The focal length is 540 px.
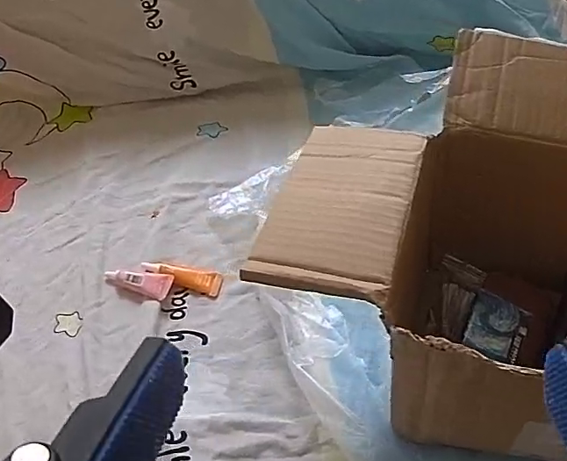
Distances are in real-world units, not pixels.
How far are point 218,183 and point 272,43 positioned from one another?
186 millimetres

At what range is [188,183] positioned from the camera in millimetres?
560

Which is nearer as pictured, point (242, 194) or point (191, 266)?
point (191, 266)

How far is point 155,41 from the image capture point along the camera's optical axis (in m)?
0.599

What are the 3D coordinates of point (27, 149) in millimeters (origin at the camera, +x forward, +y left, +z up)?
(640, 336, 99)

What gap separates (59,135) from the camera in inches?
25.48

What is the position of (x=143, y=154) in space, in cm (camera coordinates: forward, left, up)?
(60.2, 16.2, 8.5)

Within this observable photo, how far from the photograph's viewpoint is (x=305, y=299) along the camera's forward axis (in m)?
0.442

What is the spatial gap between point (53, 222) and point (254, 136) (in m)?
0.245

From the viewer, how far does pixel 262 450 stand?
37.3 cm

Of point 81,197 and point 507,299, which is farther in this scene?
point 81,197

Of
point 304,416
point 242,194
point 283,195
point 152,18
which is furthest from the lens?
point 152,18

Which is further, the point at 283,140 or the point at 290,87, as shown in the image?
the point at 290,87

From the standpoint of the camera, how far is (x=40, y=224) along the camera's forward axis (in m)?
0.549

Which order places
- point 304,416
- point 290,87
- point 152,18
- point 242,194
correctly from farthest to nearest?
point 290,87
point 152,18
point 242,194
point 304,416

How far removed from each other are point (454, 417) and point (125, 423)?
257 mm

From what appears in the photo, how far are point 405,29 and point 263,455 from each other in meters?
0.494

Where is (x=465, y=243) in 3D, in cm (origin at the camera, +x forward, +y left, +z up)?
(41.0, -14.4, -1.1)

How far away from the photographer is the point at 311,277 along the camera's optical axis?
0.893 feet

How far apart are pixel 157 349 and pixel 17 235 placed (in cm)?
50.5

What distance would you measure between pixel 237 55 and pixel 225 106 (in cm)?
6.4

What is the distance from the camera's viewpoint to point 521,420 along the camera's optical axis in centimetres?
27.0

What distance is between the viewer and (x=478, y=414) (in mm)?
281
